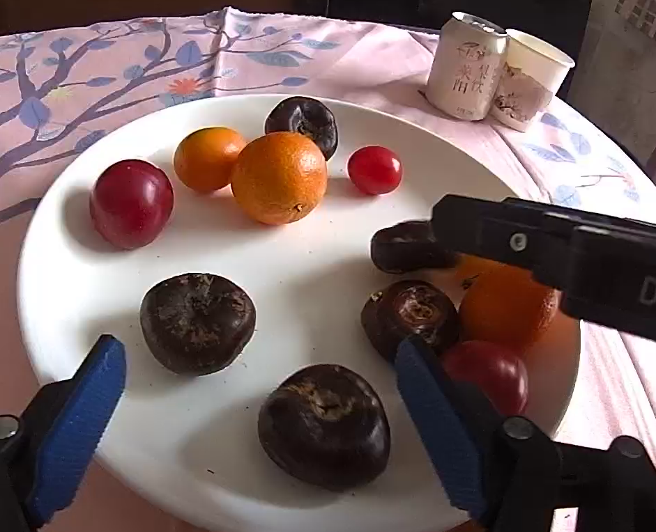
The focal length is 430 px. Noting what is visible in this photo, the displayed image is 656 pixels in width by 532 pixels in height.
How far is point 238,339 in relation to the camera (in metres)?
0.150

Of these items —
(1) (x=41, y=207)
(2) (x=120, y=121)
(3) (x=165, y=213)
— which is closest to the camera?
(1) (x=41, y=207)

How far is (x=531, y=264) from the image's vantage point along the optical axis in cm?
11.7

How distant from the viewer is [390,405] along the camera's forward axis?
164 mm

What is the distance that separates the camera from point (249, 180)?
191 mm

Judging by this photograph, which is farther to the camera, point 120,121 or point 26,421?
point 120,121

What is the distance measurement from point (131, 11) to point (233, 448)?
41.08 inches

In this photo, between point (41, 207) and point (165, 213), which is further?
point (165, 213)

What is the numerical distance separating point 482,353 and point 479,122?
0.302 metres

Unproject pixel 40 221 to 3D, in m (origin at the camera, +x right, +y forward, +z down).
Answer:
(-0.120, 0.150, -0.017)

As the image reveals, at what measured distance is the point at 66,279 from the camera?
153 mm

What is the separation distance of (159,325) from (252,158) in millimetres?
89

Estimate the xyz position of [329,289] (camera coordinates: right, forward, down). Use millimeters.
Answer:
(1, 200, 11)

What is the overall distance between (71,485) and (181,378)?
0.085 m

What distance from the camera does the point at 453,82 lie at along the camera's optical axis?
1.136 ft

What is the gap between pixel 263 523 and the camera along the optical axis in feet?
0.332

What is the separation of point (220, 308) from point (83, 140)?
0.191 m

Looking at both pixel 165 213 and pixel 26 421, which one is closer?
pixel 26 421

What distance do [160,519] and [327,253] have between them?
144 mm

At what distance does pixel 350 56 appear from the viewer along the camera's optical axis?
1.373 feet

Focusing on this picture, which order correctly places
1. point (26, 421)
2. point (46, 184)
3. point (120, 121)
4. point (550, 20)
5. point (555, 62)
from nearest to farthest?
point (26, 421)
point (46, 184)
point (120, 121)
point (555, 62)
point (550, 20)

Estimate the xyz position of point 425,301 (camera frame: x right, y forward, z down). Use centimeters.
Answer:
(4.1, 17.5, 1.5)

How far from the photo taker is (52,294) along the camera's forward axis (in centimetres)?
14.0
